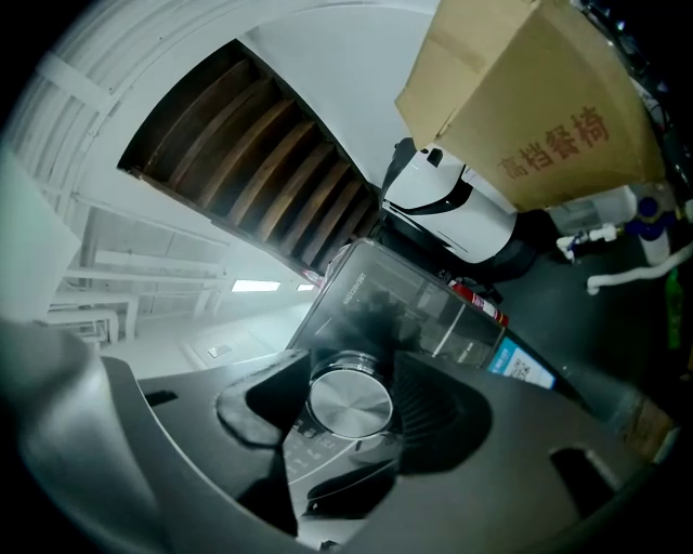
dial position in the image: (350, 403)
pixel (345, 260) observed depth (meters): 0.118
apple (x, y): can't see any apple
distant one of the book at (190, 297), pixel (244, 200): not visible
